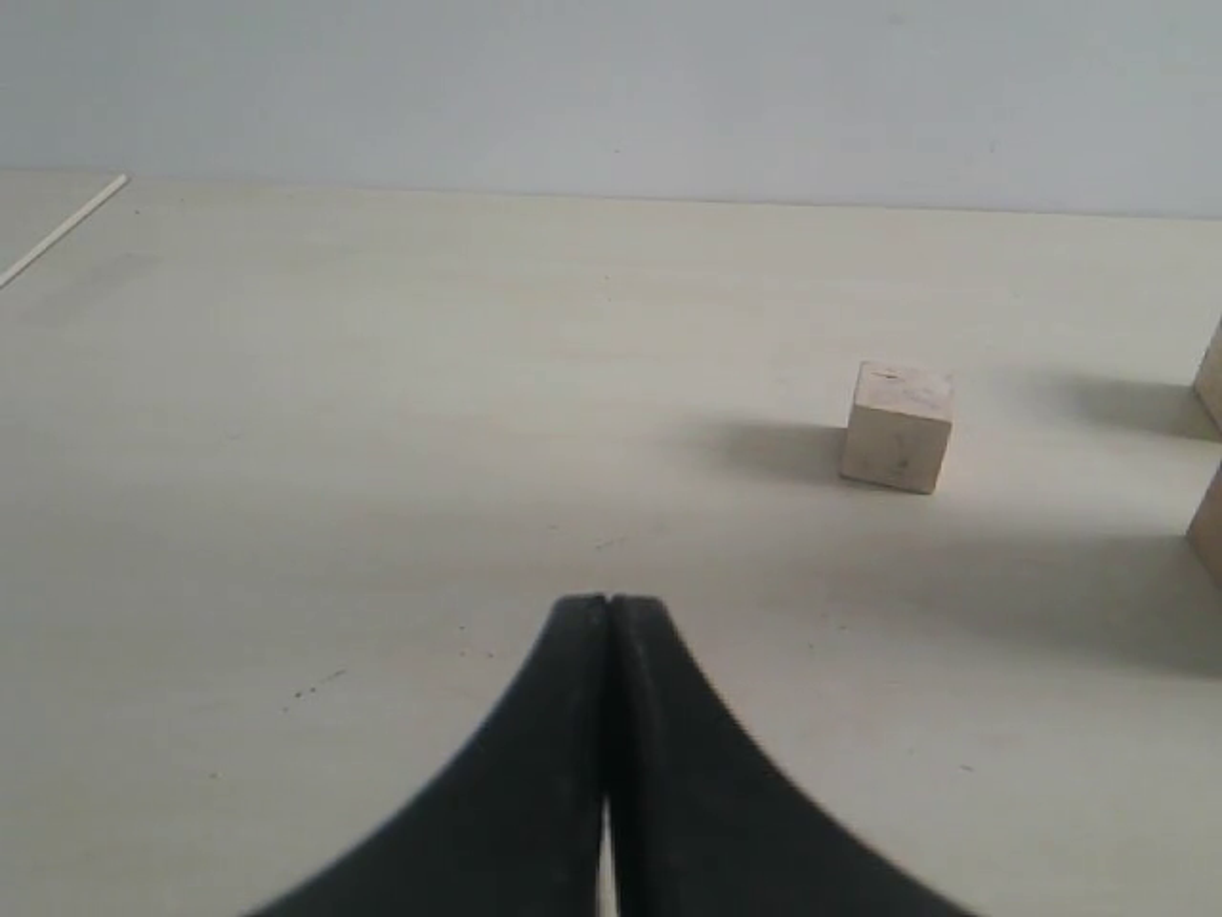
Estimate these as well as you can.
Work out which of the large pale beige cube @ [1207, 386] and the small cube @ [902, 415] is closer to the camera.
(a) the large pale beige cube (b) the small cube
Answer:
b
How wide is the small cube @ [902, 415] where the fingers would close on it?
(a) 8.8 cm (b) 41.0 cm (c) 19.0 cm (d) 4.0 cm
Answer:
d
